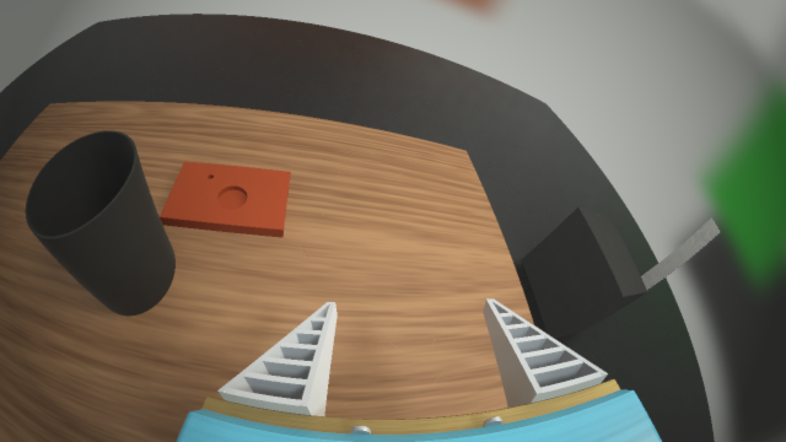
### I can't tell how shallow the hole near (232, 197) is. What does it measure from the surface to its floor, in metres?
0.006m

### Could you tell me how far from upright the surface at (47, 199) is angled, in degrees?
1°

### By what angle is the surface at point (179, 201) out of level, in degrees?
0°

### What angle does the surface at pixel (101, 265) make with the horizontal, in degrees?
89°

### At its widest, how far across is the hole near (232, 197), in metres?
0.032m

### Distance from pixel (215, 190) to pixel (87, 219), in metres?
0.139m

